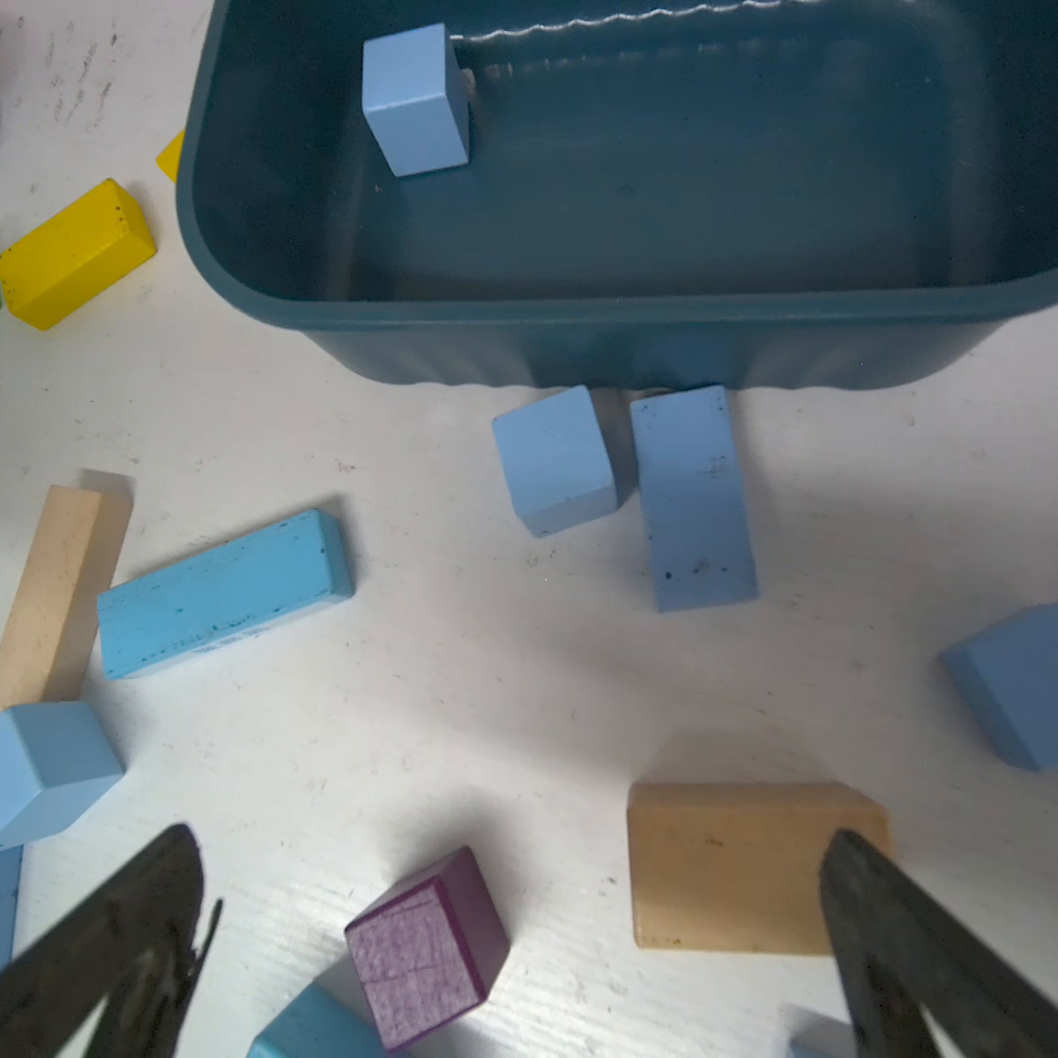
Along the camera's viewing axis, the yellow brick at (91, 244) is 9.4 in out.
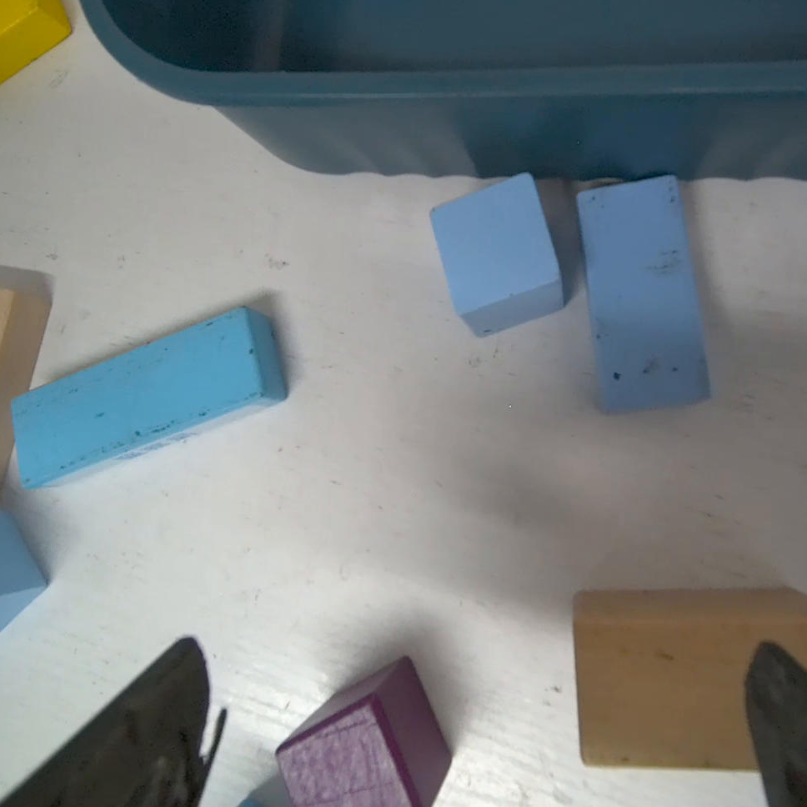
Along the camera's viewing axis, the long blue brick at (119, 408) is 6.9 in out.
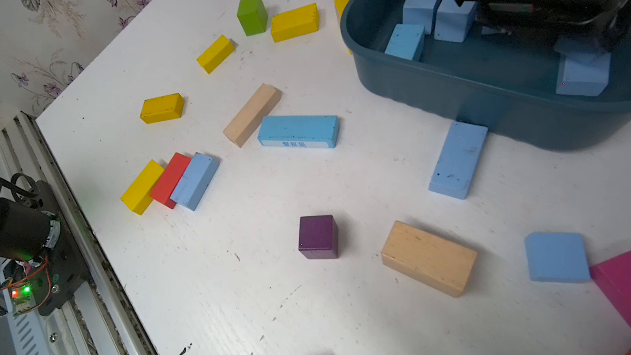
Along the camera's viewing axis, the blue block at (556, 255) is 8.2 in out.
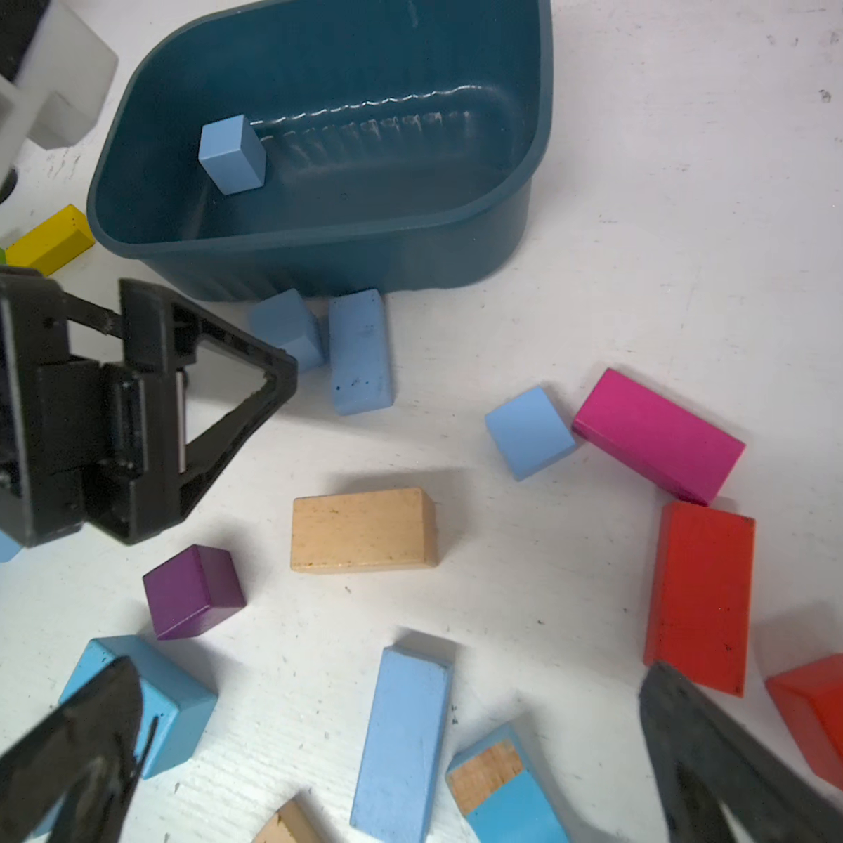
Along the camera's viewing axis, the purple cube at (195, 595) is 8.3 in out.
